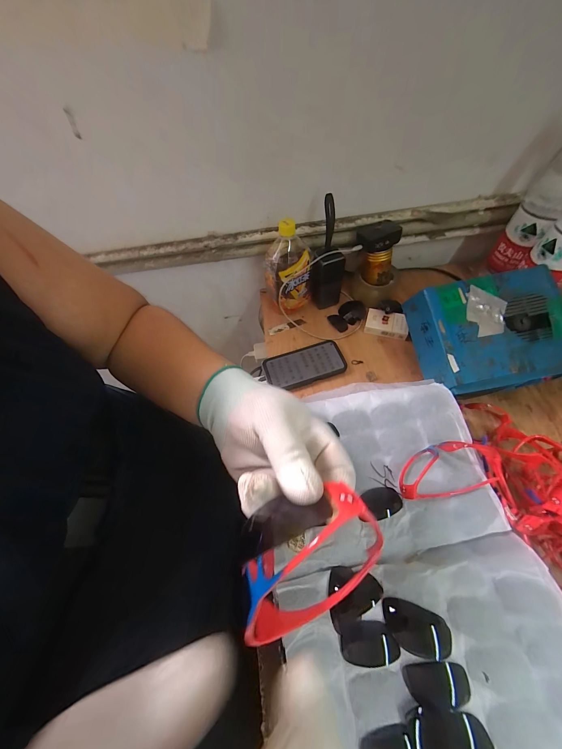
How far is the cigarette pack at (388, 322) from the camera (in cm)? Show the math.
Edge pixels: (365, 322), (408, 329)
Real size across the view ≈ 9.6 cm
Size in the image = √((408 − 365)² + (329 − 322)²) = 44 px
Focal length ≈ 270 px
Depth = focal length × real size ÷ size in the image = 270 × 9.6 ÷ 44 = 58.9 cm
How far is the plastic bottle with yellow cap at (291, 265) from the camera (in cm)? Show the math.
Edge pixels: (288, 218), (288, 312)
Real size across the view ≈ 19.8 cm
Size in the image = 312 − 218 = 94 px
Depth = focal length × real size ÷ size in the image = 270 × 19.8 ÷ 94 = 56.9 cm
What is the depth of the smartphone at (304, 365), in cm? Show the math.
Edge pixels: (265, 379), (342, 355)
Real size across the view ≈ 16.5 cm
Size in the image = √((342 − 265)² + (379 − 355)²) = 81 px
Depth = focal length × real size ÷ size in the image = 270 × 16.5 ÷ 81 = 55.0 cm
